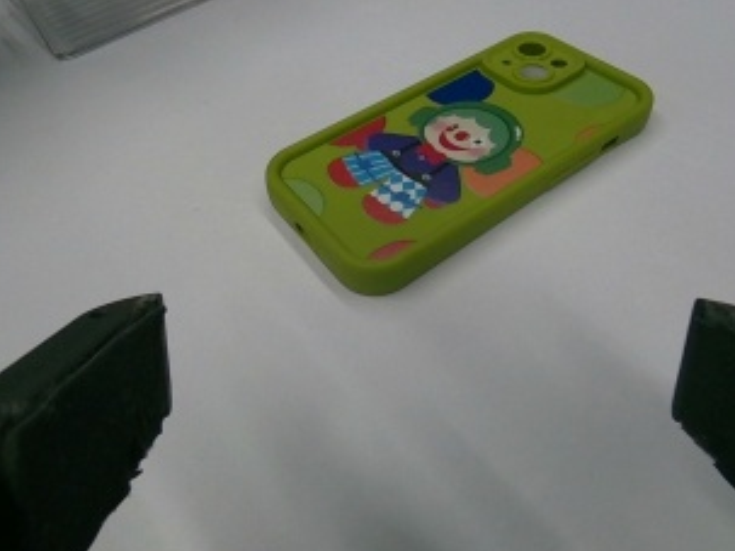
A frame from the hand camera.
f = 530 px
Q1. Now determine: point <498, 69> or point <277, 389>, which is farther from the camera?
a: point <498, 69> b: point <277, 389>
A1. a

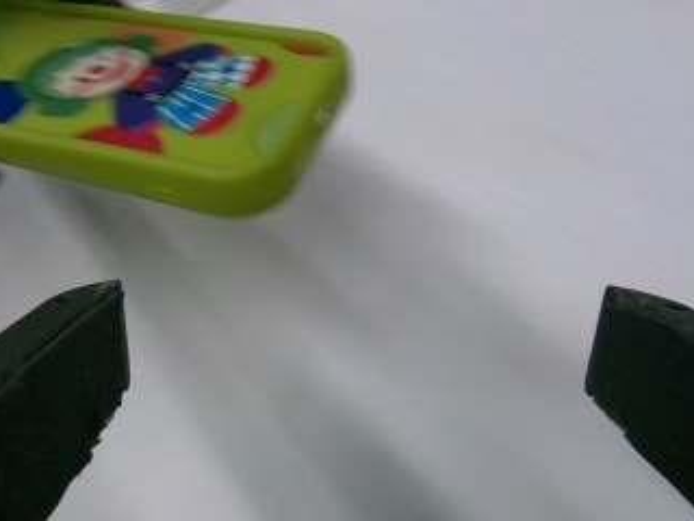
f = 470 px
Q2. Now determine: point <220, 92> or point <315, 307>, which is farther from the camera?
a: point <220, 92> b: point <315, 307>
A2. b

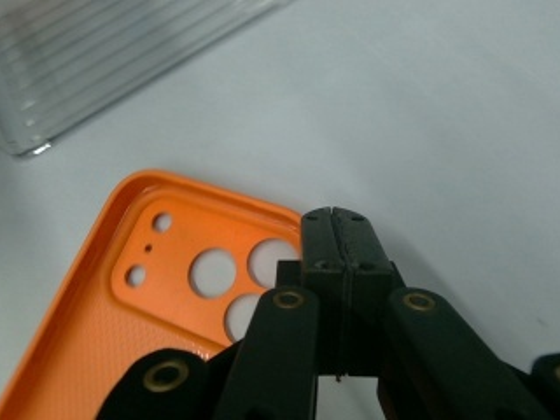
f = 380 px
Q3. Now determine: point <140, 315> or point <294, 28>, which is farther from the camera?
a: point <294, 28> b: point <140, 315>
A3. a

